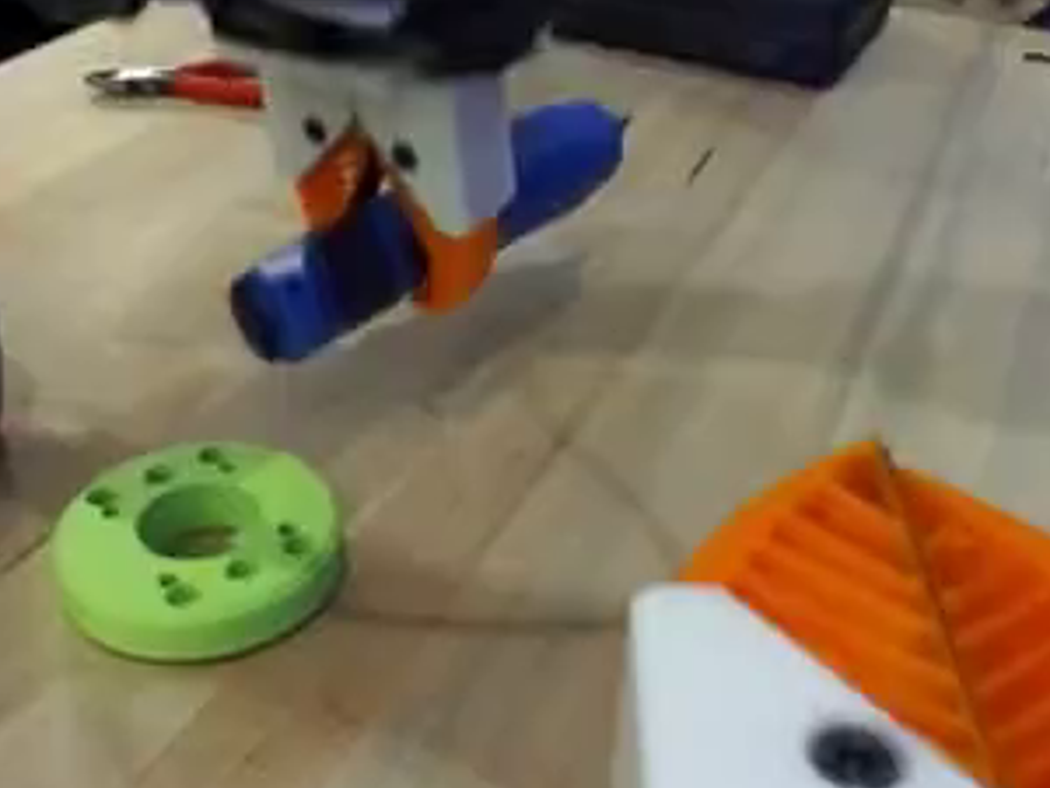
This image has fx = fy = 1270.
Measured across, the green disc @ <197, 537> comes to 8.4 cm.
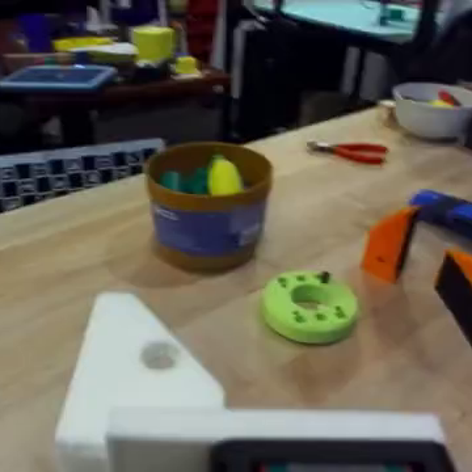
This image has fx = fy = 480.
Measured across, the bucket @ <210, 227> comes to 11.6 cm.
